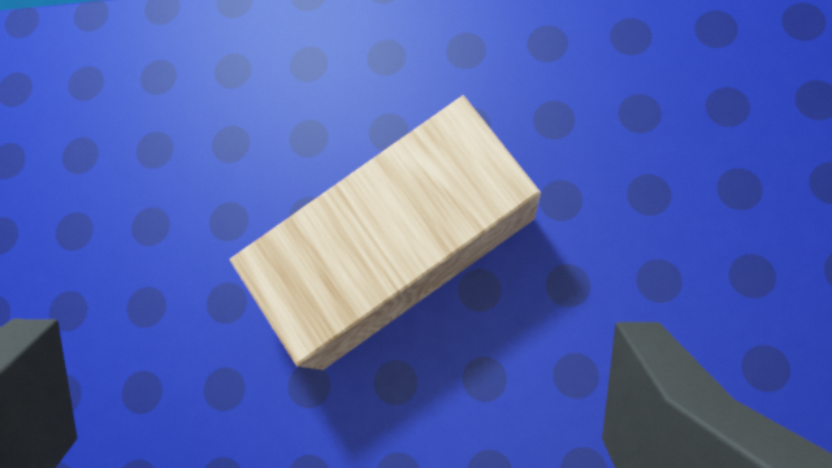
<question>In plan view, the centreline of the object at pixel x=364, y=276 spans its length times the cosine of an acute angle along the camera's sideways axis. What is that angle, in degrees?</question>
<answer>35°</answer>
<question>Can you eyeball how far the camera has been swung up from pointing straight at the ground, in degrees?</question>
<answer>14°</answer>
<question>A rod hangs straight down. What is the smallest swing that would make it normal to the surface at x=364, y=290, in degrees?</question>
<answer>0°</answer>
